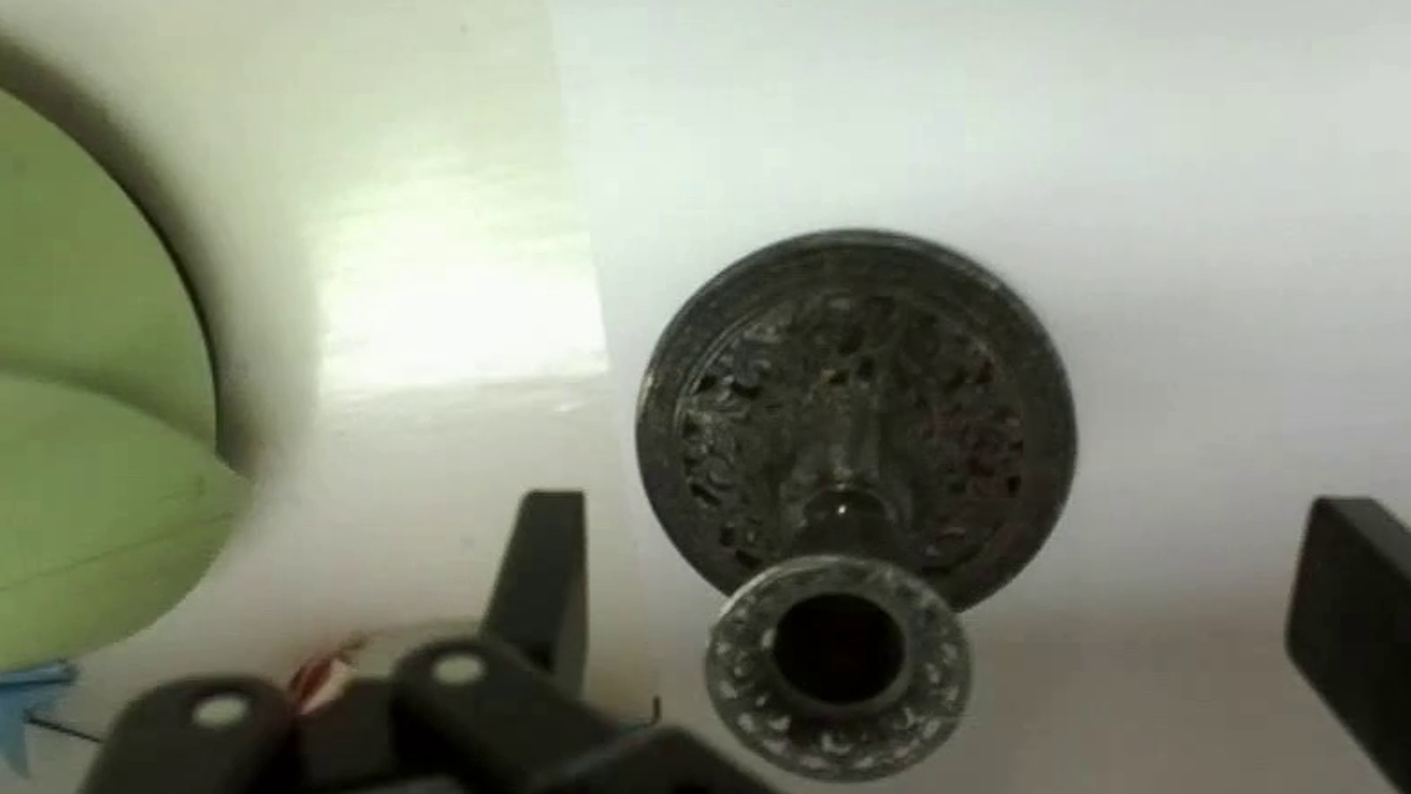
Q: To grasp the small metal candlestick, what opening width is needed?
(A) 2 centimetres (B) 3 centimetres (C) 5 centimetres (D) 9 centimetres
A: D
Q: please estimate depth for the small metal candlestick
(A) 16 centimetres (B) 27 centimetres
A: B
